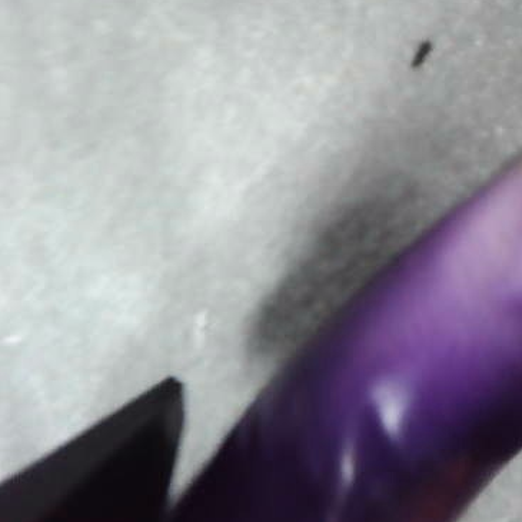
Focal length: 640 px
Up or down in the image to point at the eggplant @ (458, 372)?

Up

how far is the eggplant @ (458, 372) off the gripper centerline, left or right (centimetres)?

Right by 1.3 centimetres

